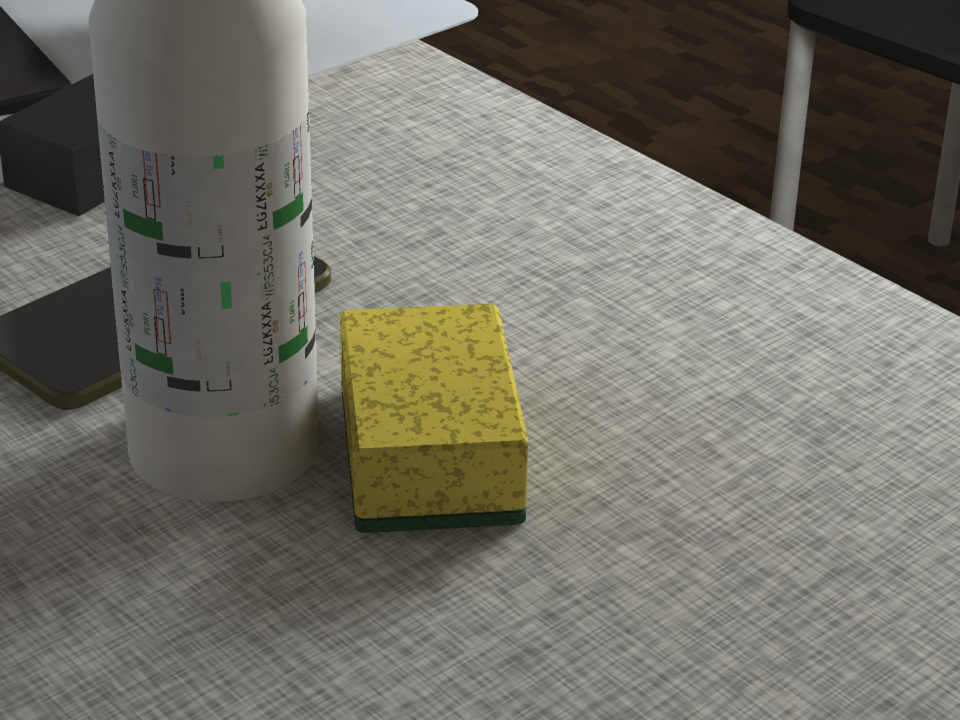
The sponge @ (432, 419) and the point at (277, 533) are 73 mm apart.
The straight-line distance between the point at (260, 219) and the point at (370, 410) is 91 mm.
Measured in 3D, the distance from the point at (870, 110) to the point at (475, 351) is 2317 mm.
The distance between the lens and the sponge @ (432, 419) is 788 mm.
